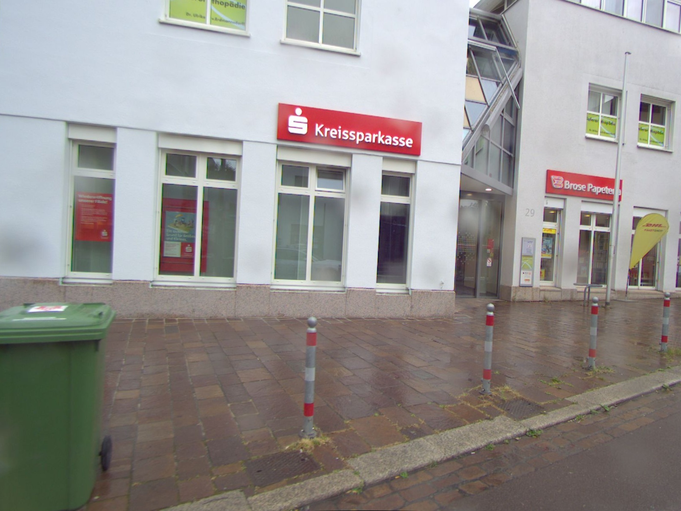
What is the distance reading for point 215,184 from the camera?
837 centimetres

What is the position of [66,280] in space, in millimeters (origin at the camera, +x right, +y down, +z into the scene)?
(-4718, 425, 7576)

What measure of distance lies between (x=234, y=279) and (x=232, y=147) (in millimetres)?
2389

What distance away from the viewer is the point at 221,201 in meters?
8.43

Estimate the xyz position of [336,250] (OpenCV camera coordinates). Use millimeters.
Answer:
(-80, -102, 8710)

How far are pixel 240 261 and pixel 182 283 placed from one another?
3.62 ft

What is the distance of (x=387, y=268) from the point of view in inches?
347

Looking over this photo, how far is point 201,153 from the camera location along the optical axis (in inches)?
318

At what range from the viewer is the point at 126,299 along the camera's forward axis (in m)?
7.73

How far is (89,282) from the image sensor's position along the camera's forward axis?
24.9ft

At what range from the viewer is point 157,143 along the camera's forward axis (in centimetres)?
799

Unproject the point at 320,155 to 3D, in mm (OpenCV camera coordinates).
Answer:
(-375, -1895, 8340)

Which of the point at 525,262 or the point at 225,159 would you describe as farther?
the point at 525,262

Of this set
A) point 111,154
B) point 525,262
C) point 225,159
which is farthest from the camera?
point 525,262

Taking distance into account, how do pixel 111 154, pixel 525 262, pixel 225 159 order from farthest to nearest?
1. pixel 525 262
2. pixel 225 159
3. pixel 111 154

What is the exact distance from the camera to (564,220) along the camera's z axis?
12.4 m

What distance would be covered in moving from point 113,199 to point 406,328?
5933 mm

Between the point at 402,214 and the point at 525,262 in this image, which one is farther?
the point at 525,262

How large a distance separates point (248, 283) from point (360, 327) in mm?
2342

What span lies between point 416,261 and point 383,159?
84.0 inches

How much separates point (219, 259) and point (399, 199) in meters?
3.93

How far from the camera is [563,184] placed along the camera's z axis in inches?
482
